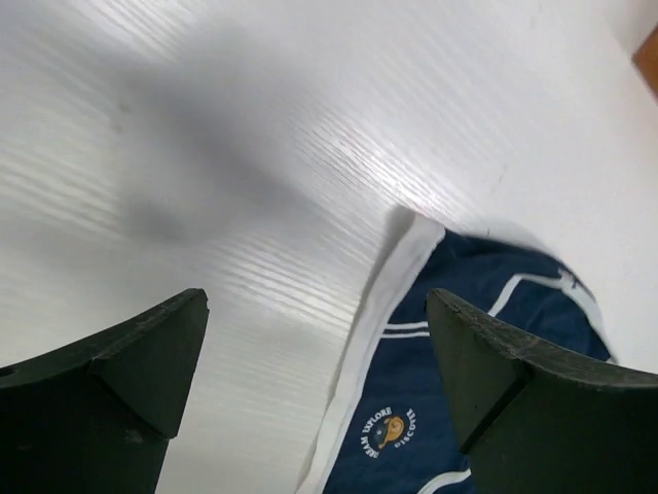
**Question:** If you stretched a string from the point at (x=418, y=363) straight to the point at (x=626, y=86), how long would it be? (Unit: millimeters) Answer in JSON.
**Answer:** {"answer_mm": 185}

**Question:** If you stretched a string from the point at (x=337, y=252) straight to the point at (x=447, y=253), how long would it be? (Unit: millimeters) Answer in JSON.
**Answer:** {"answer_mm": 61}

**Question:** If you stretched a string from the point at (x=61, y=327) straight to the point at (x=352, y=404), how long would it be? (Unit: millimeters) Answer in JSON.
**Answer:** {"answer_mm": 155}

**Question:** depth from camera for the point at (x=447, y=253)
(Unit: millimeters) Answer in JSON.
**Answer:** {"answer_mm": 211}

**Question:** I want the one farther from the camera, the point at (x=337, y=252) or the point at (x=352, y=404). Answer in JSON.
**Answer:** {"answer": "point at (x=352, y=404)"}

